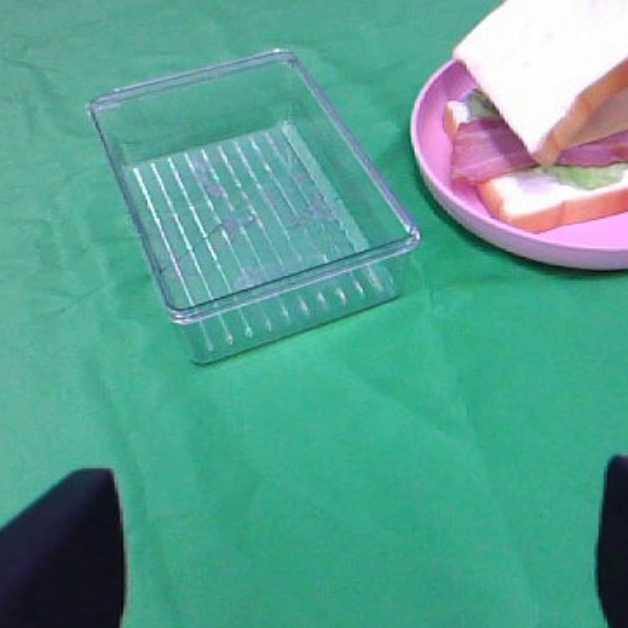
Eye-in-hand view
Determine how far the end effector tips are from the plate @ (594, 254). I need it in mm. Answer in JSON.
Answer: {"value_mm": 367}
